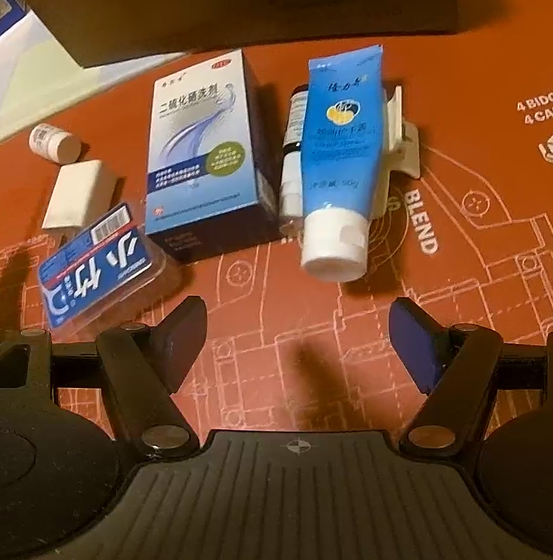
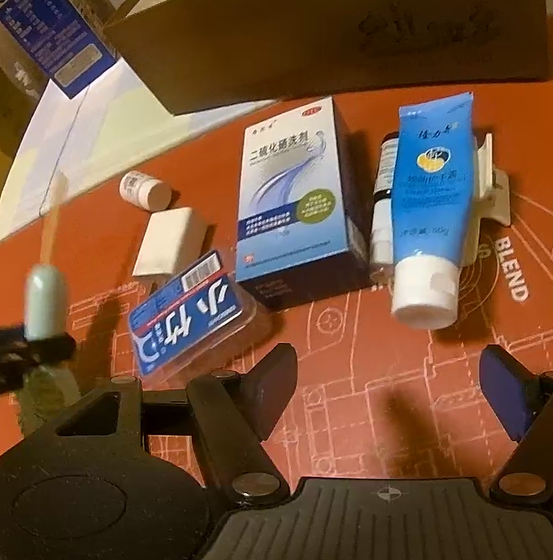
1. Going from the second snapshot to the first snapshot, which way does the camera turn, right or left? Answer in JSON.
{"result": "right"}
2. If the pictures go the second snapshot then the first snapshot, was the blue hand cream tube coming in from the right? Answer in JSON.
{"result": "yes"}
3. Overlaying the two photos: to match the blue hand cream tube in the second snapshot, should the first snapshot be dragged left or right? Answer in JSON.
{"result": "right"}
